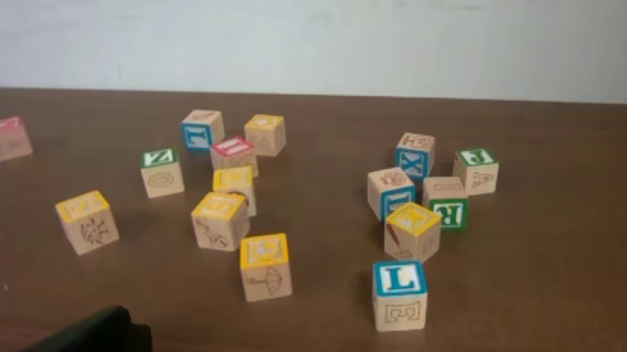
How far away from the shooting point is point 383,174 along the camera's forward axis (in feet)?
1.363

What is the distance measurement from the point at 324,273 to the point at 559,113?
38.4cm

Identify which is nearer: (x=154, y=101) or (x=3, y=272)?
(x=3, y=272)

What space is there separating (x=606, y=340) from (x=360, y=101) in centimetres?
41.0

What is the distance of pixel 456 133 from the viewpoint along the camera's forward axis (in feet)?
1.763

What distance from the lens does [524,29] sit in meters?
0.560

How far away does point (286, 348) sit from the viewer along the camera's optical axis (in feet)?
1.008

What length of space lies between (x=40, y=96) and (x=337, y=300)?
539mm

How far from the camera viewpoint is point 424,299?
29.9 centimetres

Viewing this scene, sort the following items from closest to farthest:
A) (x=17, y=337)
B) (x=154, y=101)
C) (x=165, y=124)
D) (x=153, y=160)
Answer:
(x=17, y=337)
(x=153, y=160)
(x=165, y=124)
(x=154, y=101)

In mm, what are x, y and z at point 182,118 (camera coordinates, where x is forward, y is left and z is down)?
(607, 152, -69)

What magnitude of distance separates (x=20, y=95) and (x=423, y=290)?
621 millimetres

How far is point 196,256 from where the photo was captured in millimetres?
388

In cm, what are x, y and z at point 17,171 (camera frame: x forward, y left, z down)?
(51.6, 28.2, -0.5)

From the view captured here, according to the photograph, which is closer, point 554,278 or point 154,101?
point 554,278

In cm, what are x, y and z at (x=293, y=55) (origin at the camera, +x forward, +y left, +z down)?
(62.5, 2.3, -15.2)

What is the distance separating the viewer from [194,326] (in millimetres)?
328

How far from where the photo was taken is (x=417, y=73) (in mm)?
612

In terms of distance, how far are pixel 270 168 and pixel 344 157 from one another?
0.242 feet

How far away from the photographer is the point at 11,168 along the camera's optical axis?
1.714ft

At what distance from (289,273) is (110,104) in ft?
1.375

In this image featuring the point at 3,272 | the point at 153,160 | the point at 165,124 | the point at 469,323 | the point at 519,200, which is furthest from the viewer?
the point at 165,124

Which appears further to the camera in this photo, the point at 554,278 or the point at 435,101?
the point at 435,101
